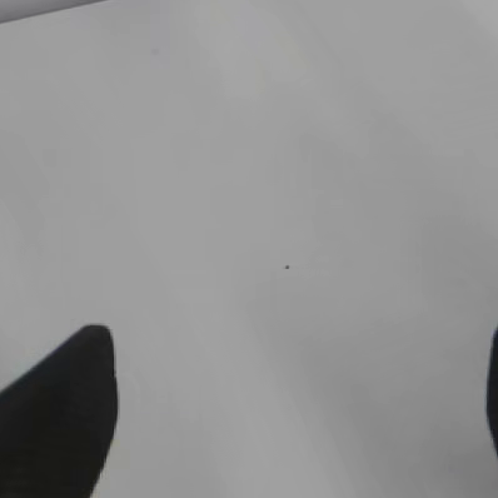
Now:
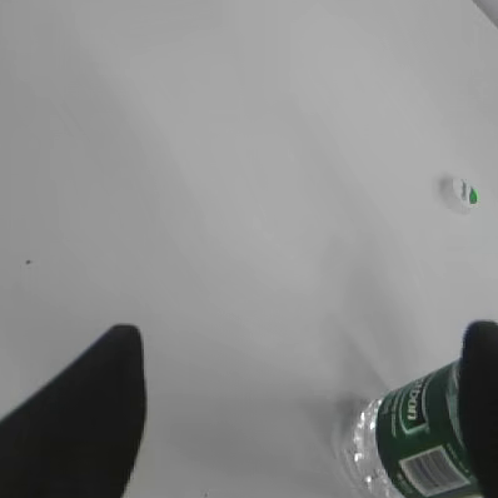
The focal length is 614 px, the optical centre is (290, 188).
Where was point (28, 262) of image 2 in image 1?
[275, 272]
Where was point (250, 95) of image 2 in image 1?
[491, 93]
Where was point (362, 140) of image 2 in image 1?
out of view
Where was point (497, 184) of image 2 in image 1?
out of view
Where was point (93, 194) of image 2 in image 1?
[333, 203]
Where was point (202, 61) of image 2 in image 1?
[436, 59]
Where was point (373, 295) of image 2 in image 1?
out of view
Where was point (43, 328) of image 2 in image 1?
[291, 342]
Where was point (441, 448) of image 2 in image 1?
out of view
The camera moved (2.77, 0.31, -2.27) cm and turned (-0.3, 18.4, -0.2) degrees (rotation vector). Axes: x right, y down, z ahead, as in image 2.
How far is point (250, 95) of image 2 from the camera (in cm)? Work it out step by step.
In image 1: (491, 93)
Lens distortion: small
Without the rotation = (491, 93) rotated by (0.3, -18.4, 0.2) degrees = (287, 95)
Parallax in x = 287 − 250 = 37 px
Pixels from centre = 287 − 290 = -3 px
Depth = (focal length × move right − pixels from centre × move ahead) / parallax = (614 × 2.77 − (-3) × (-2.27)) / 37 = (1700.78 − 6.81) / 37 = 1693.97 / 37 = 45.8 cm
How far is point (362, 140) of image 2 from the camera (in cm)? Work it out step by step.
In image 1: out of view, so can't triangulate
Depth ≈ 50.8 cm
